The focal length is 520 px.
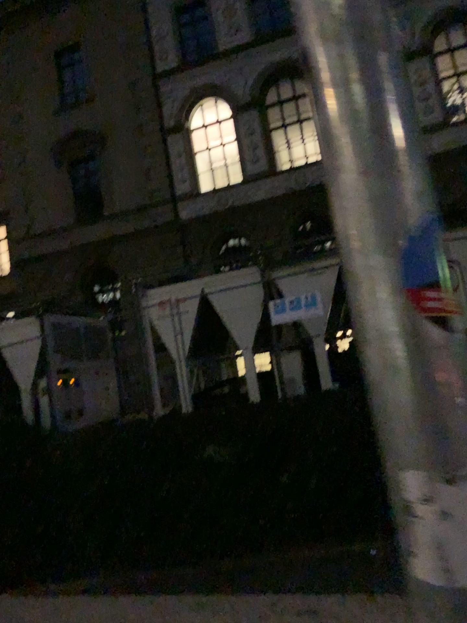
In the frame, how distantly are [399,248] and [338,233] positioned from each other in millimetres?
55

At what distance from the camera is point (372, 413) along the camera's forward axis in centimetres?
39

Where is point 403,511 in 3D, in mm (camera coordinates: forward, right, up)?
(358, 118, -142)

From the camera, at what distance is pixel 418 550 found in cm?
35

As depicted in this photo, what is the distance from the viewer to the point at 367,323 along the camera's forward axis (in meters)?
0.38

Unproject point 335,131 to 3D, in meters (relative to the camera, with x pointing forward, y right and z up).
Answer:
(0.38, 0.08, 0.13)

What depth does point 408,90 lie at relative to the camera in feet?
1.24

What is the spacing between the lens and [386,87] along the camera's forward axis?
378 millimetres

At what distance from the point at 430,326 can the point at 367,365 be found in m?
0.06

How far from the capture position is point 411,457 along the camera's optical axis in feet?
1.15

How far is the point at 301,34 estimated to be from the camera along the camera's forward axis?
0.43 m

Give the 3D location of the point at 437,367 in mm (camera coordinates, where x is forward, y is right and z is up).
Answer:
(345, 137, -42)

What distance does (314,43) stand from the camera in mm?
405

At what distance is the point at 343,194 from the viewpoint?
382 mm
